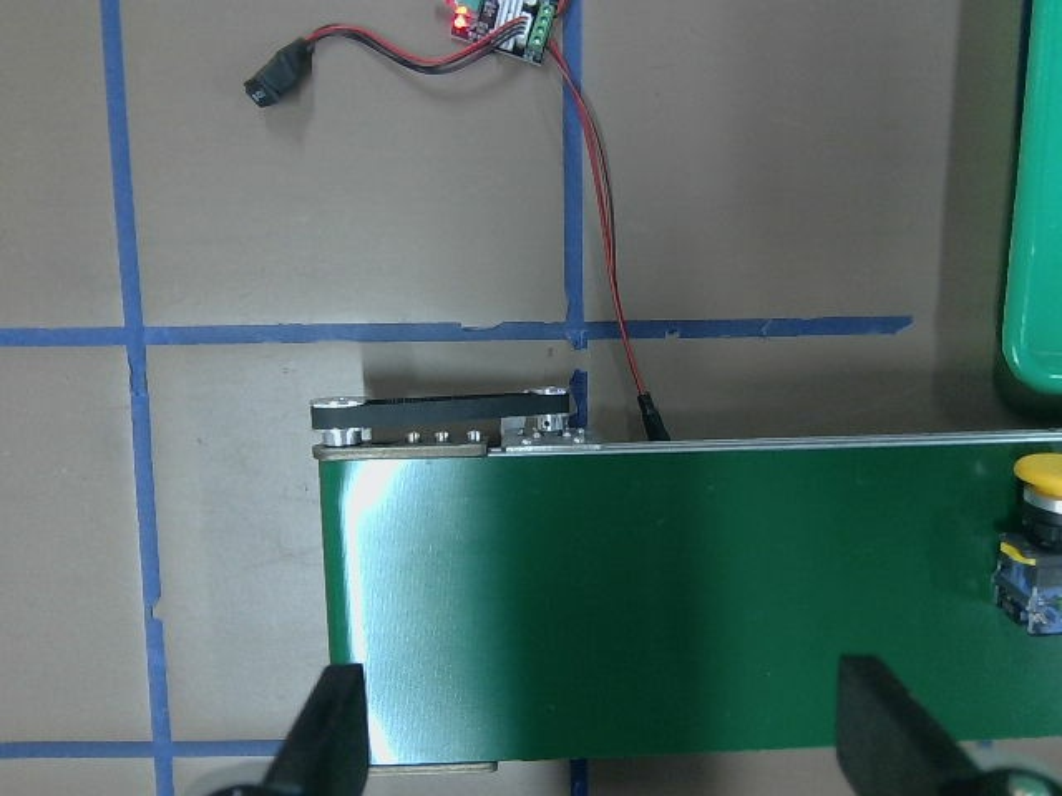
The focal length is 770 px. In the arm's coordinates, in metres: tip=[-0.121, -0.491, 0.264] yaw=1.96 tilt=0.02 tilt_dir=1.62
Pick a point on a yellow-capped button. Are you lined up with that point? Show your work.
Yellow-capped button: at (1037, 463)
Going straight down, the gripper lands at: (554, 476)
Offset right in the picture ≈ 0.223 m
Offset up in the picture ≈ 0.005 m
Picture right, in the arm's axes = (cos(yaw), sin(yaw)) = (cos(1.96), sin(1.96)) = (-0.379, 0.925)
Picture up, in the arm's axes = (-sin(yaw), cos(yaw)) = (-0.925, -0.379)
Move = offset right × picture right + offset up × picture up = 0.223 × (-0.379, 0.925) + 0.005 × (-0.925, -0.379) = (-0.089, 0.204) m
Target = tip + move = (-0.121, -0.491) + (-0.089, 0.204) = (-0.210, -0.287) m
Length of the move = √((-0.089)² + 0.204²) = 0.223 m
Lined up (within 0.02 m)? 0.223 ≥ 0.02, so no
